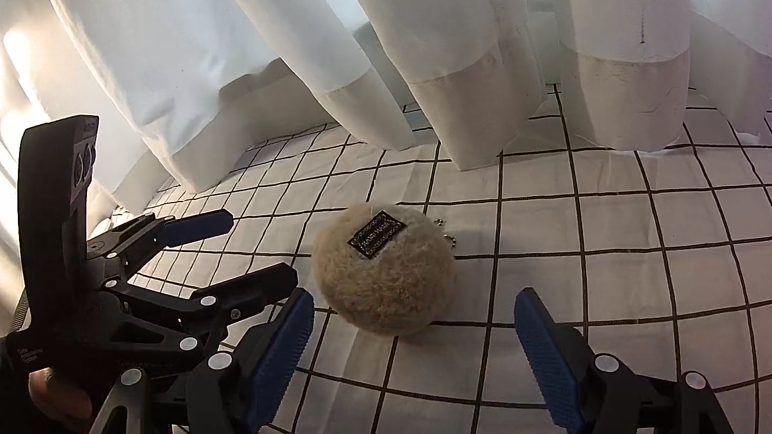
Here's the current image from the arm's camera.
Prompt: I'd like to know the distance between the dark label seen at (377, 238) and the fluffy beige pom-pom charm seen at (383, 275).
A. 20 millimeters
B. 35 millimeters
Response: A. 20 millimeters

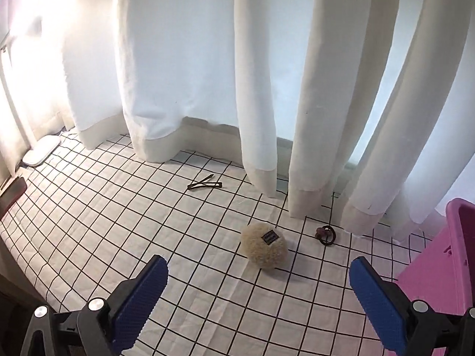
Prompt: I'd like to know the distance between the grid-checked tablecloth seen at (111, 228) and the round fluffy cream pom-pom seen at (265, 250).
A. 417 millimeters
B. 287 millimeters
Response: B. 287 millimeters

